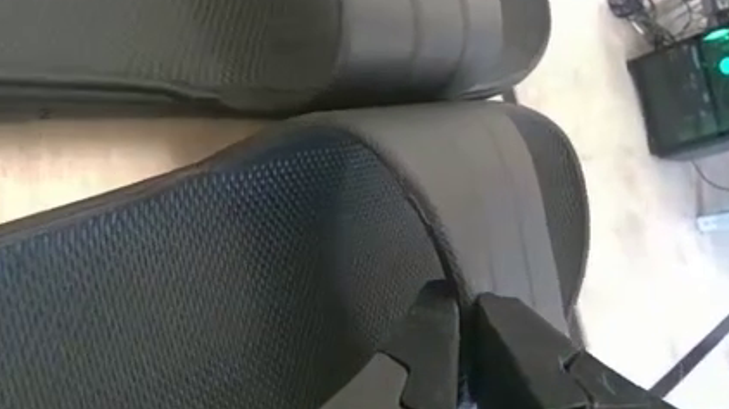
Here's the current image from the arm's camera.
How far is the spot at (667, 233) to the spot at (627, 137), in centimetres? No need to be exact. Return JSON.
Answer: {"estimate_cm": 45}
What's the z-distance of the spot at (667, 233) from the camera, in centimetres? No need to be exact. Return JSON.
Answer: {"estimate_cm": 227}
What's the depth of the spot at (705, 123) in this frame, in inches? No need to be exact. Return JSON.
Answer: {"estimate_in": 87}
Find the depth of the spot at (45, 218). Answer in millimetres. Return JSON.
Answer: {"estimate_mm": 124}
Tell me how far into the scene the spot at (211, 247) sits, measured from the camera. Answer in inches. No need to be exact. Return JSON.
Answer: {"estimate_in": 5}
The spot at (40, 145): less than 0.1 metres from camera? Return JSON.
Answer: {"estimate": false}
